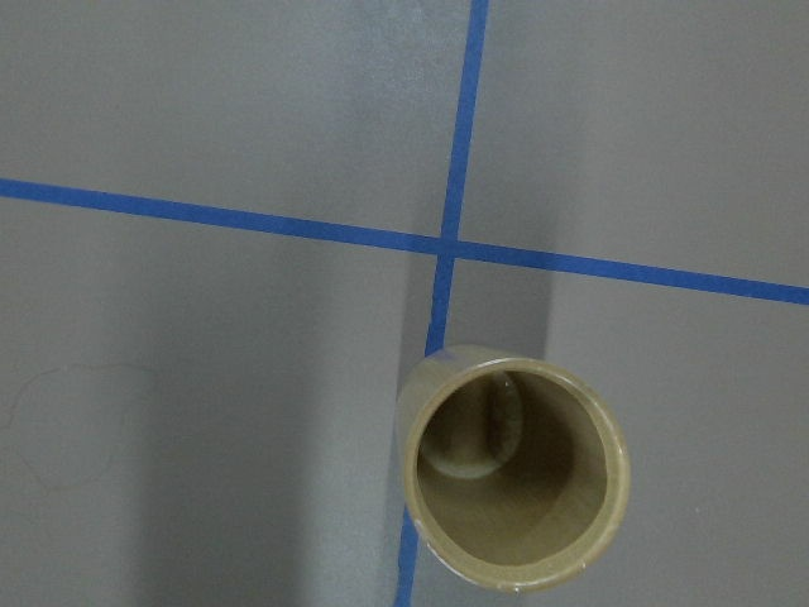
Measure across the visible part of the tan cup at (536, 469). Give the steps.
Actual span ≈ 8.2 cm
Opposite edges: (400, 469), (628, 469)
Span in the image = 628 − 400 = 228 px
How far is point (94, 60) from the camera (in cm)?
33.1
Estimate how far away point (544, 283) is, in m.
0.342
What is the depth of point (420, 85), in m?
0.340
